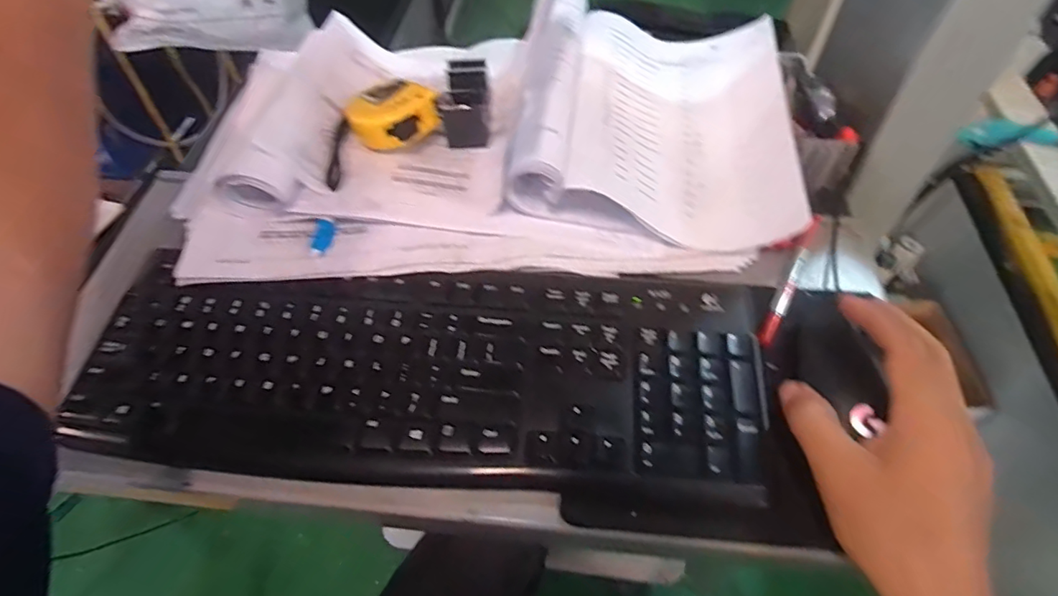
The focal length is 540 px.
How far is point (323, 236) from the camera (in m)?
0.39
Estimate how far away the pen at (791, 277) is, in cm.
39.7
